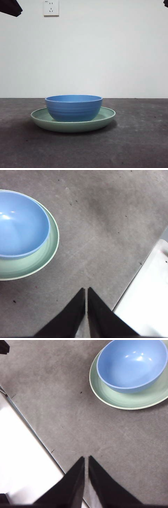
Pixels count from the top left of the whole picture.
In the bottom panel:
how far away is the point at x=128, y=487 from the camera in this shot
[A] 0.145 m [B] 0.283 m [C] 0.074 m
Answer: [B] 0.283 m
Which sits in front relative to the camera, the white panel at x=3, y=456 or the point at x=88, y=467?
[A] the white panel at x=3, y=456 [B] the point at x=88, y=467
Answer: [B] the point at x=88, y=467
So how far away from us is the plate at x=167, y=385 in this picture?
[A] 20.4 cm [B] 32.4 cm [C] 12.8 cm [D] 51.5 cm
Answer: [B] 32.4 cm
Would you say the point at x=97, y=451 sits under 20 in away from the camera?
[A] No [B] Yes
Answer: [B] Yes
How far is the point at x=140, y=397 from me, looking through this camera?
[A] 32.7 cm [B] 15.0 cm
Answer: [A] 32.7 cm
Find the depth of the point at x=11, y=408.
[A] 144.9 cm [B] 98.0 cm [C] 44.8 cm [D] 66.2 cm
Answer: [C] 44.8 cm
